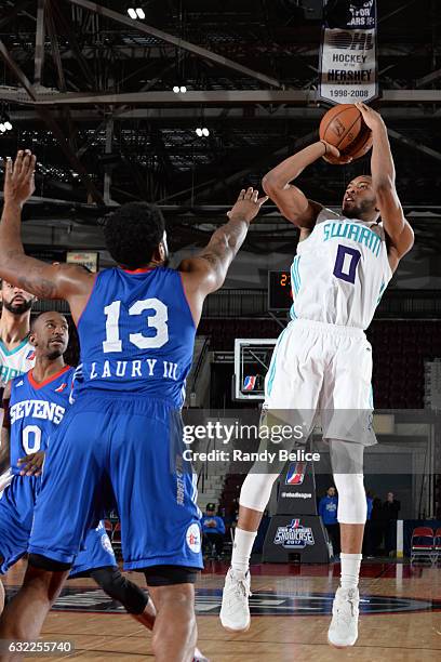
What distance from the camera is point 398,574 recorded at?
583 inches

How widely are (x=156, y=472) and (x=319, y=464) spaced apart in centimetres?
1532

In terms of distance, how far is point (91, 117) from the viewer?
677 inches

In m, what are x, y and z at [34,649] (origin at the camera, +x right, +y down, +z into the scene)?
(-0.74, 1.26, 3.64)

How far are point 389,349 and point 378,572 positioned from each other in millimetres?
12614

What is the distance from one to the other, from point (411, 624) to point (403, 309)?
2045 cm

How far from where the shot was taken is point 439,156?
19062 mm

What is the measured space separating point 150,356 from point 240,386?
37.3 ft

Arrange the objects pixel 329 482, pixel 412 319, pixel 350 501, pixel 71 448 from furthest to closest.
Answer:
pixel 412 319
pixel 329 482
pixel 350 501
pixel 71 448

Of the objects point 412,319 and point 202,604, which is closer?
point 202,604

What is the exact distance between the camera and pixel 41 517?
365cm

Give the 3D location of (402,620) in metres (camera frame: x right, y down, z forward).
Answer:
(1.59, 2.52, 8.03)

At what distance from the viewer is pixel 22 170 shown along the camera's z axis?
4.05 metres

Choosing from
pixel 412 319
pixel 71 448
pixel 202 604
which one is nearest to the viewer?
pixel 71 448

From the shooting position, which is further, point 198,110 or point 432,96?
point 198,110

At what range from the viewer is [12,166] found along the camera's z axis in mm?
4070

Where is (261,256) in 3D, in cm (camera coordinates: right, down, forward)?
(123, -225, 2800)

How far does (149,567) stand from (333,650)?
2.86m

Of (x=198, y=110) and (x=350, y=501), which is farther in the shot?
(x=198, y=110)

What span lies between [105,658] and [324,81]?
751cm

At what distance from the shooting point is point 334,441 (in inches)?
188

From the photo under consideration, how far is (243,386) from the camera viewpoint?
1523cm

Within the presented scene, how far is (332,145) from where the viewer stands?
497 cm
